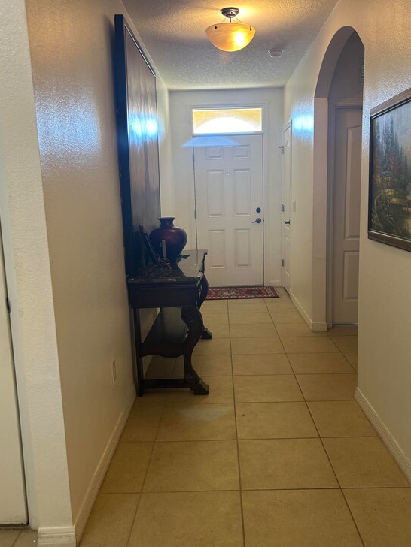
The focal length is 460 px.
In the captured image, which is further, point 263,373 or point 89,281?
point 263,373

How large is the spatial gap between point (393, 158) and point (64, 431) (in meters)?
1.84

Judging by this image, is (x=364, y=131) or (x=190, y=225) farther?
(x=190, y=225)

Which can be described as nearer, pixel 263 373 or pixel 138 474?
pixel 138 474

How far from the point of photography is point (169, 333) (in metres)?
3.20

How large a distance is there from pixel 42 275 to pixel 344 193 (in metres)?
3.27

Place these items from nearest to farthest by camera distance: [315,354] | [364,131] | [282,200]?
[364,131] → [315,354] → [282,200]

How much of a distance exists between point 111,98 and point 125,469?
1.97 meters

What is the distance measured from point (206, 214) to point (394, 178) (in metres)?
3.98

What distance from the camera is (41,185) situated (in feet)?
5.02

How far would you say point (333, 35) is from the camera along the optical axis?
3.14 meters

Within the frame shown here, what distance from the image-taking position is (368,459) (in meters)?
2.22

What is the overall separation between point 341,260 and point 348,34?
6.40ft

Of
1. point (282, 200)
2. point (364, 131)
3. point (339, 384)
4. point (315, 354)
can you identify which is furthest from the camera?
point (282, 200)

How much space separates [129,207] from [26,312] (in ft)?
4.20

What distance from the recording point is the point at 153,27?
344cm

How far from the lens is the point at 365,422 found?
2.57 m

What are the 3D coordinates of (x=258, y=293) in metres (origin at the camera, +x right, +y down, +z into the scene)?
(0.66, 0.25, 5.73)

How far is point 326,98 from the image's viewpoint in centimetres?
389

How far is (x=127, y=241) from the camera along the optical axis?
2.81 meters

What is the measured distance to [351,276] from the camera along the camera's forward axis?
14.2ft

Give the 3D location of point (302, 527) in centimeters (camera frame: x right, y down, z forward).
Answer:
(38, 99, 179)

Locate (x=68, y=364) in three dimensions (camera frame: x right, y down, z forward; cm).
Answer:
(-52, 34, 175)
